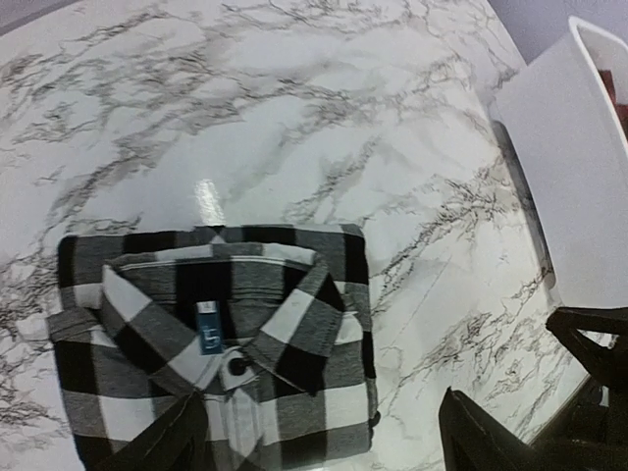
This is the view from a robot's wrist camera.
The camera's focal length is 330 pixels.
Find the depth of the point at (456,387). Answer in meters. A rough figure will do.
0.31 meters

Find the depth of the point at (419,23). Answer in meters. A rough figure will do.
0.36 meters

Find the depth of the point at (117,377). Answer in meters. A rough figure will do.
0.18 meters

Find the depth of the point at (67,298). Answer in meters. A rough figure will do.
0.18 meters

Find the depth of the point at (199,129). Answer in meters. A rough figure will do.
0.26 meters

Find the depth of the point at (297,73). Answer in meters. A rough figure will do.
0.30 meters

